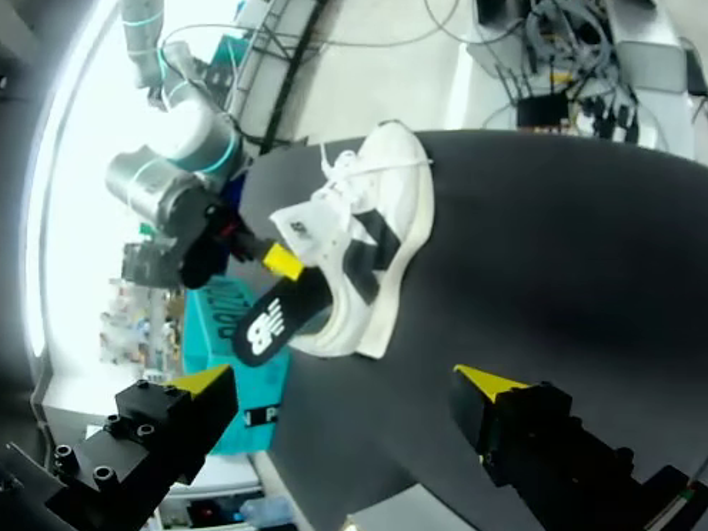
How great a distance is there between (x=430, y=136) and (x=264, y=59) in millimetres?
3323

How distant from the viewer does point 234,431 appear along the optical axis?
526 mm

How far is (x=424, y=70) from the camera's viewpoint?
1.39 metres

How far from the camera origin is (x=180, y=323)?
8.273 feet

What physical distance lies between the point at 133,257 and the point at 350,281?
2.77 meters

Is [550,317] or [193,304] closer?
[550,317]

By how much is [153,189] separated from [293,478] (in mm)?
582

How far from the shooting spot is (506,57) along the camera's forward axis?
28.27 inches

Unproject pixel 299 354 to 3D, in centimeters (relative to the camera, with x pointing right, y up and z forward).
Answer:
(-9.9, -16.3, 52.7)

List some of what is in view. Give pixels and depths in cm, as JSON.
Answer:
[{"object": "sneaker", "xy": [380, 229], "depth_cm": 31.6}]

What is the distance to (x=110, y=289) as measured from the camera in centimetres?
246.5

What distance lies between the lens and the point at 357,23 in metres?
2.05

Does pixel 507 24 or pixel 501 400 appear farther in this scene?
pixel 507 24

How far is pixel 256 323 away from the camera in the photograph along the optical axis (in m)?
0.33

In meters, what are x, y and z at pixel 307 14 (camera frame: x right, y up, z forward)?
(-0.539, 3.036, 2.695)

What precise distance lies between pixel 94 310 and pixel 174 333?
1107 mm

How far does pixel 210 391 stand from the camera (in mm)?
82

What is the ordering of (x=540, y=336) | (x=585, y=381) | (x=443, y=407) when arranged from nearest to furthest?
(x=585, y=381) → (x=540, y=336) → (x=443, y=407)
